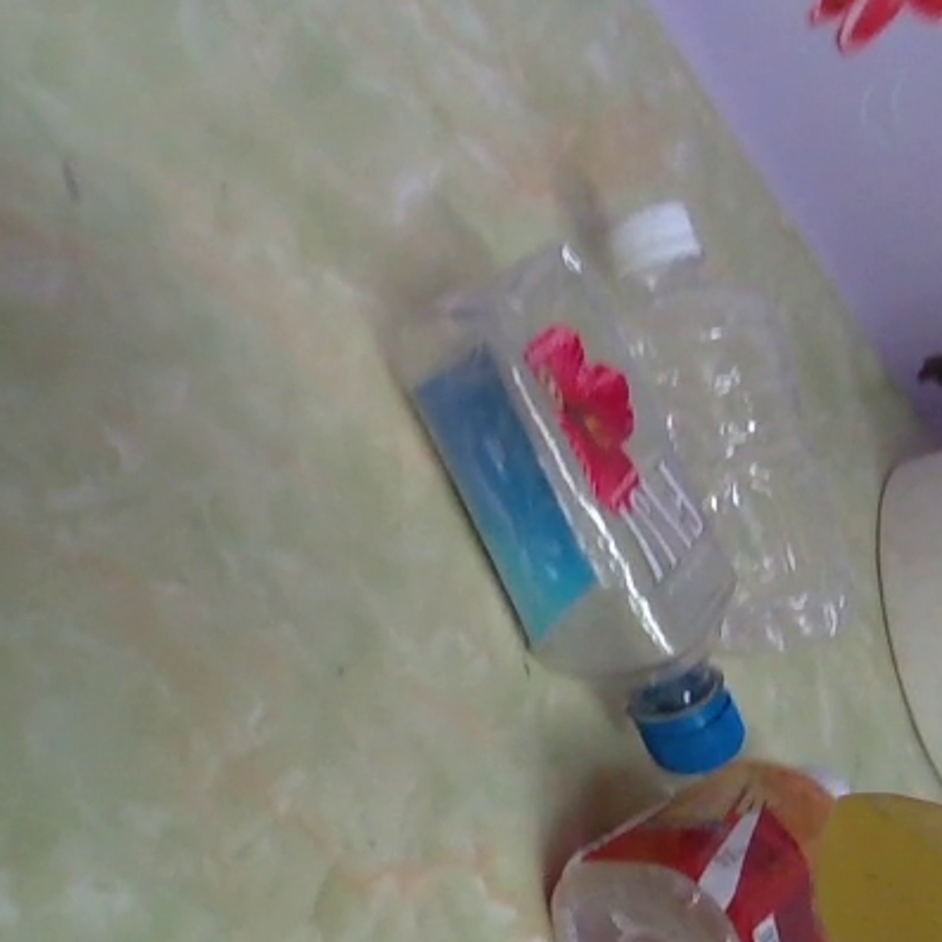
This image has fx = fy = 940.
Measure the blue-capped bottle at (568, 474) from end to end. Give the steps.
Actual size ~ 15.9 cm
Edges: (477, 288), (712, 767)
Size in the image = sqrt((712 - 477)**2 + (767 - 288)**2) = 534 px
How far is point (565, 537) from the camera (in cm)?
25.6
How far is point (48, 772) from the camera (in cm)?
18.3
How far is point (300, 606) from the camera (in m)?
0.234
